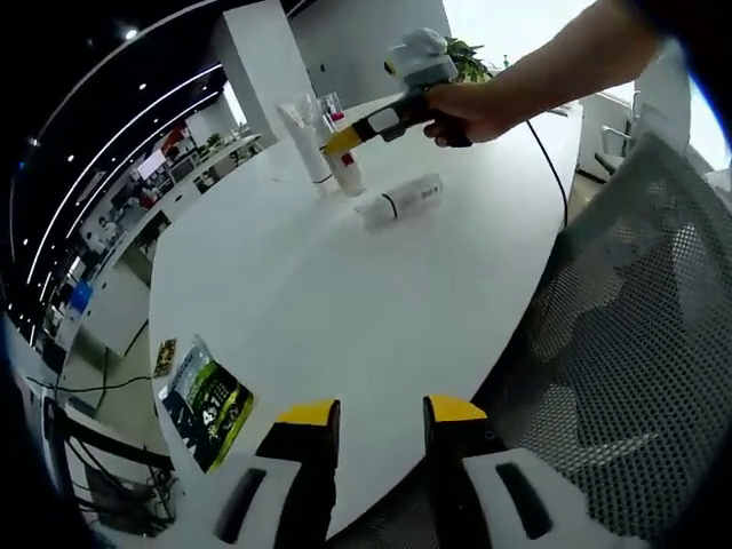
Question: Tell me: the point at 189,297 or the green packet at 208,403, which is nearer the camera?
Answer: green packet at 208,403

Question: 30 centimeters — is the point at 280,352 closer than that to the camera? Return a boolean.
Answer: True

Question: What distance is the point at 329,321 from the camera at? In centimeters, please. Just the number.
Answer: 22.1

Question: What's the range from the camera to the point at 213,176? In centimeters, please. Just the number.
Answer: 349.0

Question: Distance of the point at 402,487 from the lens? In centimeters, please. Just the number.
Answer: 12.2

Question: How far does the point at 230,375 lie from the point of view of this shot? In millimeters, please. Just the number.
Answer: 201

